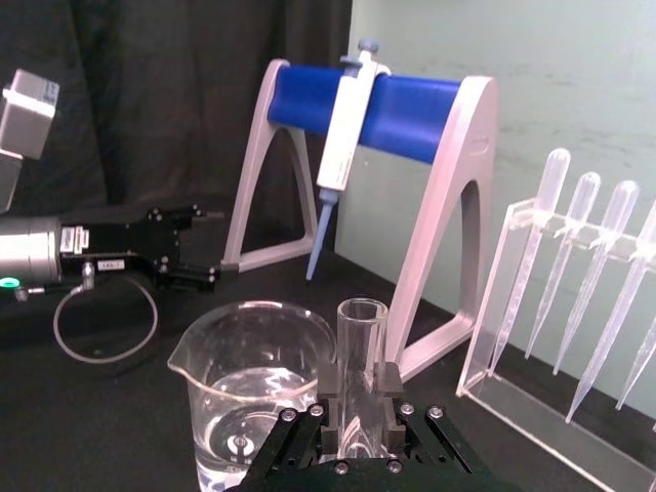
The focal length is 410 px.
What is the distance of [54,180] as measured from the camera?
0.685 m

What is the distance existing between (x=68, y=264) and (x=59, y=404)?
4.68 inches

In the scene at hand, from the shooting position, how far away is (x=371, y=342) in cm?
13.7

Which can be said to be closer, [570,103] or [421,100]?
[421,100]

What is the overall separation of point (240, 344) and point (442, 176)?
0.202 metres

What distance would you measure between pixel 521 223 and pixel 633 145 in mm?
417

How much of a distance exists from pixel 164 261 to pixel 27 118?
151mm

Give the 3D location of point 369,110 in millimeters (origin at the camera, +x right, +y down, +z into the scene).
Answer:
(40, -131, 386)

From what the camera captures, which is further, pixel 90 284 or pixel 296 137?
pixel 296 137

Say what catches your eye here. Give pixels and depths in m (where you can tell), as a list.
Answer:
- tube [361,354]: 0.138 m
- beaker [251,384]

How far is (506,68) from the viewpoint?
67.7cm

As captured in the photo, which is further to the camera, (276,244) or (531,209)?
(276,244)

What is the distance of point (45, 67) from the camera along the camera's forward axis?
61.3cm

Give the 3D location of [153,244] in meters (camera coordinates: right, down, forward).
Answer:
(-0.162, -0.002, 0.374)

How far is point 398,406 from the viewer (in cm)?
14.4

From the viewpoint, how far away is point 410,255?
0.348 m

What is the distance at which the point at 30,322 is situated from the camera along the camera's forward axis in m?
0.430

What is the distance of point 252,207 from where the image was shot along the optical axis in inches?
37.22
